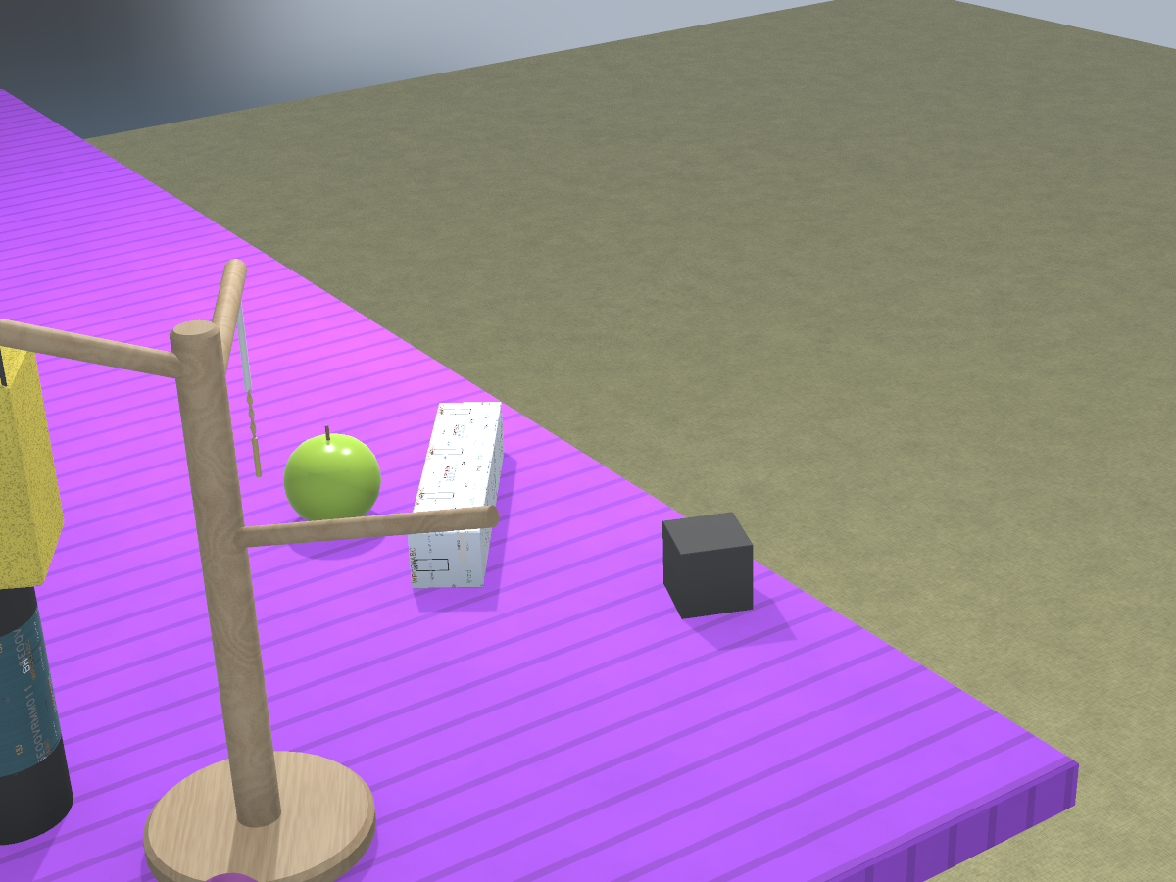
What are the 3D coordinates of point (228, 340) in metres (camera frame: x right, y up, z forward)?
(-0.170, 0.048, 0.870)

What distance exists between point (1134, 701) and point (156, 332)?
5.358 feet

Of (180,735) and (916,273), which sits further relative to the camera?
(916,273)

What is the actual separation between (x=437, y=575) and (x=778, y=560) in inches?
76.45

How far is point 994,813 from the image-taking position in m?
0.916

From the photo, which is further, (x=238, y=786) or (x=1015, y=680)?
(x=1015, y=680)

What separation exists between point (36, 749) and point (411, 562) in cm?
28.3

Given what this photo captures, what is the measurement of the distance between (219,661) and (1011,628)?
2.117 meters

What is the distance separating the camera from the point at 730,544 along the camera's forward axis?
3.521 ft

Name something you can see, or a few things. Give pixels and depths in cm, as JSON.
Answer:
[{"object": "box", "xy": [456, 484], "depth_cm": 116.7}]

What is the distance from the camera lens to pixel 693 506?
3.202 meters

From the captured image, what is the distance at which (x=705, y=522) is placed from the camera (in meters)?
1.099

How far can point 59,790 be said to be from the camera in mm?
920

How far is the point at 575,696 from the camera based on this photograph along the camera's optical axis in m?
1.012

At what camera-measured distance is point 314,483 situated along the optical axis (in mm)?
1171

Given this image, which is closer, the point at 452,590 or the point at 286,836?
the point at 286,836

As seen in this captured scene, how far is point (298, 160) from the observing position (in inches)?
205.75

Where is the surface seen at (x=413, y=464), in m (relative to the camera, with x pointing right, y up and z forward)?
(-0.123, -0.016, 1.287)
